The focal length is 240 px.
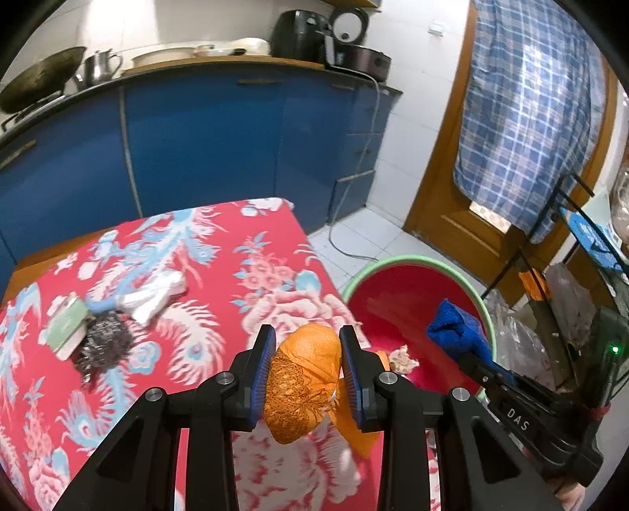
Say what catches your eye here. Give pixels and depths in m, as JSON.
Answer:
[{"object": "bin", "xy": [409, 261], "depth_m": 0.345}, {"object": "floral cloth", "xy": [244, 275], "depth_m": 0.267}]

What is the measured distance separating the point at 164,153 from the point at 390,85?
118.2 centimetres

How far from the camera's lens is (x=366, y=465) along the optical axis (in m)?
0.142

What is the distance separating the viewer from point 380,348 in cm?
49.6

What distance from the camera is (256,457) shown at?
0.140 m

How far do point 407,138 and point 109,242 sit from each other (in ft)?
4.432

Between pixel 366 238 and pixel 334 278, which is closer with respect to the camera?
pixel 334 278

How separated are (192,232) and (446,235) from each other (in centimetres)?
132.1

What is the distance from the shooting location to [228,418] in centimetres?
6.1

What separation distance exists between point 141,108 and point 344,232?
1113 mm

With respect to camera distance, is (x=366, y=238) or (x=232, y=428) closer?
(x=232, y=428)

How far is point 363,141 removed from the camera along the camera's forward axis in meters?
1.057

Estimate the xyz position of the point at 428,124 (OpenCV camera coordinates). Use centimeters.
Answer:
(61.5, -75.0, 97.9)

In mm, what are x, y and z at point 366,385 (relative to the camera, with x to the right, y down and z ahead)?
(19, 38, 72)

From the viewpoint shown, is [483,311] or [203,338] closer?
[203,338]

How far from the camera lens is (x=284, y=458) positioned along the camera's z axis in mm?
143

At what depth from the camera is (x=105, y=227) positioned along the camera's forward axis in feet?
1.401

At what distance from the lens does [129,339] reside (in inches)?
7.24
